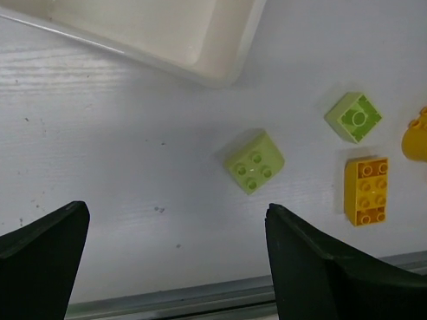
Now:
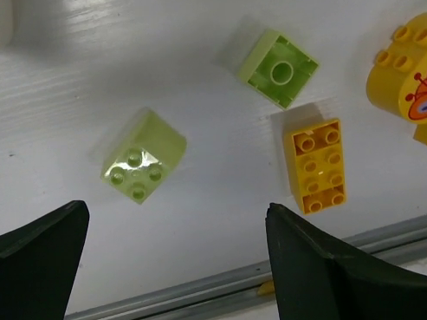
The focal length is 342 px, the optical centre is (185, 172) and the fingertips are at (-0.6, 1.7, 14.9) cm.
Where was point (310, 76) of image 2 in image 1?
[375, 124]
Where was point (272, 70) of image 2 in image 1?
[354, 116]
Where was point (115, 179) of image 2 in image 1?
[238, 171]
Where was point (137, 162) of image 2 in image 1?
[257, 161]
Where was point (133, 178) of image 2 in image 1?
[251, 172]
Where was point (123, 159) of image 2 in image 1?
[247, 158]
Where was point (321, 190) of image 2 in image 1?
[370, 208]
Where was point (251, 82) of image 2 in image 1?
[340, 121]
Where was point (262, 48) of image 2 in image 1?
[349, 102]
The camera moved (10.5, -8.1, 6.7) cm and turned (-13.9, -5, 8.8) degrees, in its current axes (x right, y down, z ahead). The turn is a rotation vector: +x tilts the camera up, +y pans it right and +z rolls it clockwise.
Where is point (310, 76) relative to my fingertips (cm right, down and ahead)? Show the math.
In image 1: (375, 124)
Lens distortion: small
With the camera's turn undone = (375, 124) rotated by (13.9, 5, -8.8) degrees = (416, -7)
Parallax in x = 416 - 310 = 106 px
Pixels from centre = 416 - 185 = 231 px
Depth = (focal length * move right - pixels from centre * move ahead) / parallax = (342 * 10.5 - 231 * 6.7) / 106 = (3591 - 1547.7) / 106 = 2043.3 / 106 = 19.3 cm
Right of the camera = (x - centre x) * depth / focal length = (310 - 185) * 19.3 / 342 = 7.1 cm
Down from the camera = (y - centre y) * depth / focal length = (76 - 172) * 19.3 / 342 = -5.4 cm
Offset = (right, down, depth) - fingertips = (7.1, -5.4, 19.3) - (-0.6, 1.7, 14.9) = (7.7, -7.1, 4.4) cm
Between the fingers? no
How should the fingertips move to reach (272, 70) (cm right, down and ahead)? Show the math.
In image 1: (354, 116)
Lens distortion: small
With the camera's turn undone = (354, 116) rotated by (13.9, 5, -8.8) degrees = (391, -12)
Parallax in x = 391 - 272 = 119 px
Pixels from centre = 391 - 185 = 206 px
Depth = (focal length * move right - pixels from centre * move ahead) / parallax = (342 * 10.5 - 206 * 6.7) / 119 = (3591 - 1380.2) / 119 = 2210.8 / 119 = 18.6 cm
Right of the camera = (x - centre x) * depth / focal length = (272 - 185) * 18.6 / 342 = 4.7 cm
Down from the camera = (y - centre y) * depth / focal length = (70 - 172) * 18.6 / 342 = -5.5 cm
Offset = (right, down, depth) - fingertips = (4.7, -5.5, 18.6) - (-0.6, 1.7, 14.9) = (5.3, -7.2, 3.7) cm
Between the fingers? no
